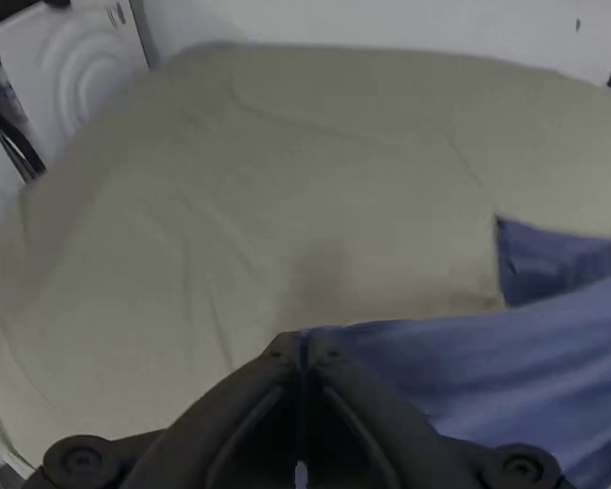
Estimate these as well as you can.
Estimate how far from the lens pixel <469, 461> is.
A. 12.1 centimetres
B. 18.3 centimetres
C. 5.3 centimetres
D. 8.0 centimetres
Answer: C. 5.3 centimetres
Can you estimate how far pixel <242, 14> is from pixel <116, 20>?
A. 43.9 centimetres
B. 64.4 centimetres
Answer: A. 43.9 centimetres
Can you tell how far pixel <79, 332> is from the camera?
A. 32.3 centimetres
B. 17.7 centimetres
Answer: A. 32.3 centimetres
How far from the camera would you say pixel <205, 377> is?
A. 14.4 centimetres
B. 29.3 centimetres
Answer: B. 29.3 centimetres
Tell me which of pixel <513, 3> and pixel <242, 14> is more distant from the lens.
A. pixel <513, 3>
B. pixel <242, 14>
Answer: B. pixel <242, 14>
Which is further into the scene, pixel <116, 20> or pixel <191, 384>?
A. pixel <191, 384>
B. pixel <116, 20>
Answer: B. pixel <116, 20>
